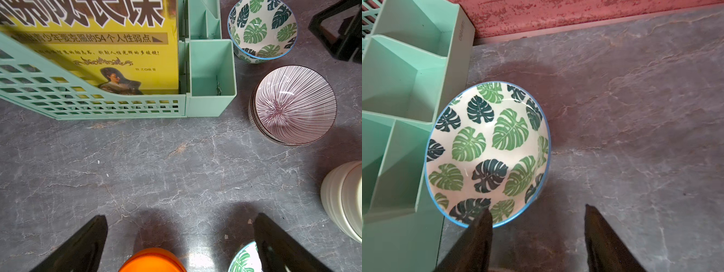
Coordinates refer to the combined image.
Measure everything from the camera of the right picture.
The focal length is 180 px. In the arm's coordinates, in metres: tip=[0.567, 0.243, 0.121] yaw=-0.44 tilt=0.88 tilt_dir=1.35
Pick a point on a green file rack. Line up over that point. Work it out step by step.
Green file rack: at (391, 95)
Going straight down, the gripper lands at: (559, 206)
Gap right in the picture ≈ -0.187 m
Gap up in the picture ≈ 0.108 m
Picture right, in the arm's axes = (cos(yaw), sin(yaw)) = (cos(-0.44), sin(-0.44)) = (0.905, -0.426)
Picture up, in the arm's axes = (-sin(yaw), cos(yaw)) = (0.426, 0.905)
Move = gap right × picture right + gap up × picture up = -0.187 × (0.905, -0.426) + 0.108 × (0.426, 0.905) = (-0.123, 0.177) m
Target = tip + move = (0.567, 0.243) + (-0.123, 0.177) = (0.444, 0.420) m
Distance to move = √((-0.123)² + 0.177²) = 0.216 m
Lined up to begin with (within 0.02 m)? 0.216 ≥ 0.02, so no
